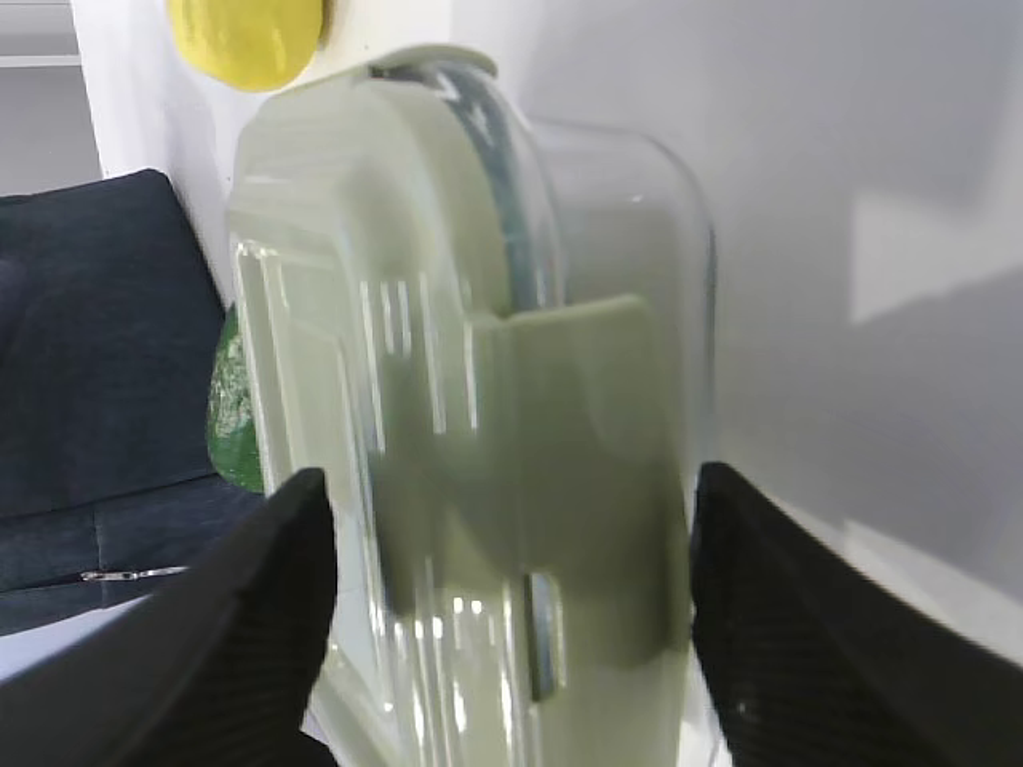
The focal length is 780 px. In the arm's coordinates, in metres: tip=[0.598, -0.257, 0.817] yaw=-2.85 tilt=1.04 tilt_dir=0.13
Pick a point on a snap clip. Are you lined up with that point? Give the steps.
Snap clip: at (592, 481)
Going straight down, the gripper lands at: (508, 521)
Error right in the image ≈ 0.024 m
Error up in the image ≈ 0.016 m
Image right, in the arm's axes = (cos(yaw), sin(yaw)) = (cos(-2.85), sin(-2.85)) = (-0.958, -0.287)
Image up, in the arm's axes = (-sin(yaw), cos(yaw)) = (0.287, -0.958)
Move = error right * image right + error up * image up = 0.024 * (-0.958, -0.287) + 0.016 * (0.287, -0.958) = (-0.018, -0.022) m
New position = tip + move = (0.598, -0.257) + (-0.018, -0.022) = (0.580, -0.279) m
Distance to move = sqrt((-0.018)^2 + (-0.022)^2) = 0.028 m
Lined up (within 0.02 m)? 0.028 >= 0.02, so no
